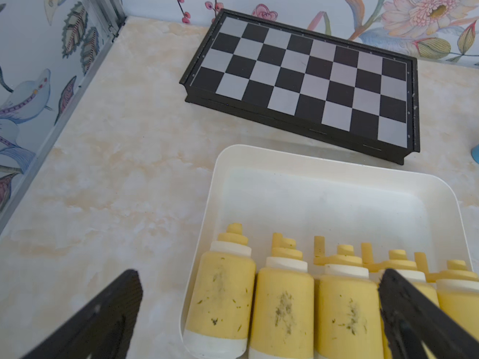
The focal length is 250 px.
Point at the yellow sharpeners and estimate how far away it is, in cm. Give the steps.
Location: (221, 295)
Endpoints: (193, 287), (253, 297)
Span in pixels = sqrt((253 - 193)^2 + (297 - 287)^2) = 61 px
True span: about 4.5 cm
Depth = focal length * true span / span in pixels = 250 * 4.5 / 61 = 18.4 cm
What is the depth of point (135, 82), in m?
0.367
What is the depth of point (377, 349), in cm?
16.7
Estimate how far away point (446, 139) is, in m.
0.351
